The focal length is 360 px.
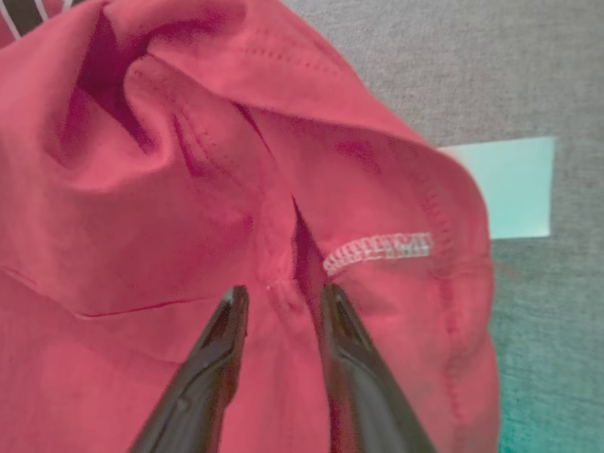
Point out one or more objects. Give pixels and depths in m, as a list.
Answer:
- pale tag [505, 188]: 0.116 m
- white stitched bar [376, 251]: 0.104 m

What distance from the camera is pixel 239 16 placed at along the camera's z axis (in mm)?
114

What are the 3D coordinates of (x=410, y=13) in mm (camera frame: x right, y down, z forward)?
(47, -92, 169)

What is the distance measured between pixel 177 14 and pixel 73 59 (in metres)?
0.04

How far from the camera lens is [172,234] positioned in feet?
0.40

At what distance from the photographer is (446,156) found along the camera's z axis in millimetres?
104

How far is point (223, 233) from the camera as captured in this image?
0.412 feet

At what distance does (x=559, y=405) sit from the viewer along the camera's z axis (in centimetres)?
8.8

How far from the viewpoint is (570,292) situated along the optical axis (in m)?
0.10

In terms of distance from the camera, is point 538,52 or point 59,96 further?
point 538,52

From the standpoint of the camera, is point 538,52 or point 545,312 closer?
point 545,312

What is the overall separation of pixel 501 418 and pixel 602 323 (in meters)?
0.04

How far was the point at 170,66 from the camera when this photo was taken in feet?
0.39

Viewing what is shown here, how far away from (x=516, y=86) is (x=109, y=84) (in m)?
0.14

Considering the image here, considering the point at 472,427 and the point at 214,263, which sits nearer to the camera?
the point at 472,427

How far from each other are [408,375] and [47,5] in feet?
0.64

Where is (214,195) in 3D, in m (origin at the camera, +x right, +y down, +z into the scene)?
(-0.030, -0.010, 0.124)

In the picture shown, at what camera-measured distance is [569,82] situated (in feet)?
0.42
